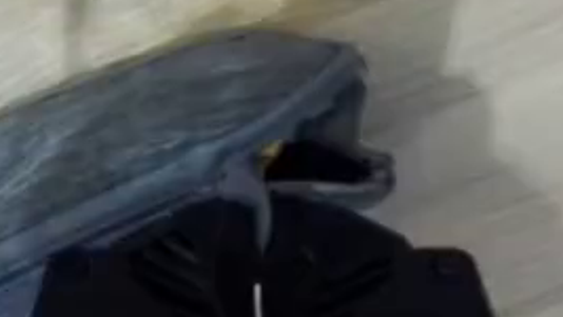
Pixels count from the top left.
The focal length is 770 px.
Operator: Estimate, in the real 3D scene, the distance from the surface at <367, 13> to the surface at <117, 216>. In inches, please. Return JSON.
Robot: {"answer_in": 4.9}
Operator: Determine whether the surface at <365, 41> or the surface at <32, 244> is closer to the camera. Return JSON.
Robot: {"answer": "surface at <32, 244>"}
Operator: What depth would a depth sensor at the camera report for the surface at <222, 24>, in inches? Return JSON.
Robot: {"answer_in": 11.4}
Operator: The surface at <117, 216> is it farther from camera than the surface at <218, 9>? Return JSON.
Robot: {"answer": false}
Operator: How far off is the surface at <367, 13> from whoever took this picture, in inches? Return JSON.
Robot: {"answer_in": 11.3}
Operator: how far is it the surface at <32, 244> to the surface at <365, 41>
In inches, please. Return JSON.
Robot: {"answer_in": 5.6}
